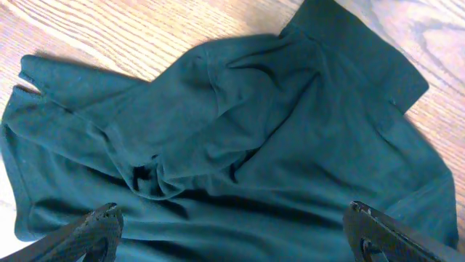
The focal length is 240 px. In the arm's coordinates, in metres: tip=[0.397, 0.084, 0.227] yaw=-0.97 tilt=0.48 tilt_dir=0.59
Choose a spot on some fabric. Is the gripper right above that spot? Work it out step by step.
Fabric: pixel (233, 150)
Going straight down, the gripper lands at: (232, 159)
Offset right in the image ≈ 0.001 m
Offset up in the image ≈ 0.012 m
Image right, in the arm's axes = (cos(yaw), sin(yaw)) = (cos(-0.97), sin(-0.97)) = (0.565, -0.825)
Image up, in the arm's axes = (-sin(yaw), cos(yaw)) = (0.825, 0.565)
Move = offset right · image right + offset up · image up = 0.001 · (0.565, -0.825) + 0.012 · (0.825, 0.565) = (0.010, 0.006) m
New position = tip + move = (0.397, 0.084) + (0.010, 0.006) = (0.407, 0.090) m
Distance to move = √(0.010² + 0.006²) = 0.012 m
Lined up (within 0.02 m)? 0.012 < 0.02, so yes
